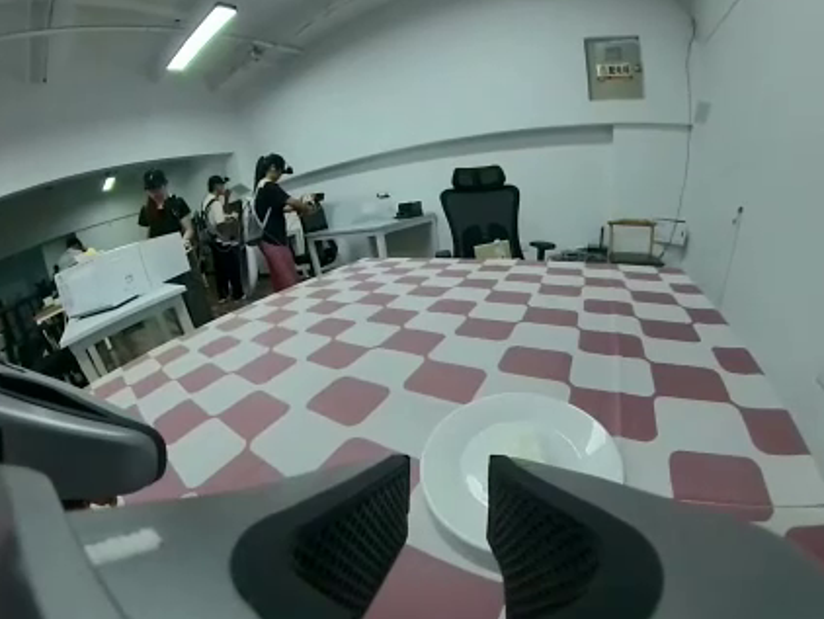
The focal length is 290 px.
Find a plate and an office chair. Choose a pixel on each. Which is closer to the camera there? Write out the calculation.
Plate: at (553, 448), depth ≈ 22.0 cm
Office chair: at (479, 211), depth ≈ 185.9 cm
Depths: 22.0 < 185.9
Closer: plate
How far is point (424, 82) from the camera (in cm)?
240.8
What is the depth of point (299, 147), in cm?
326.6
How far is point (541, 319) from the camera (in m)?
0.451
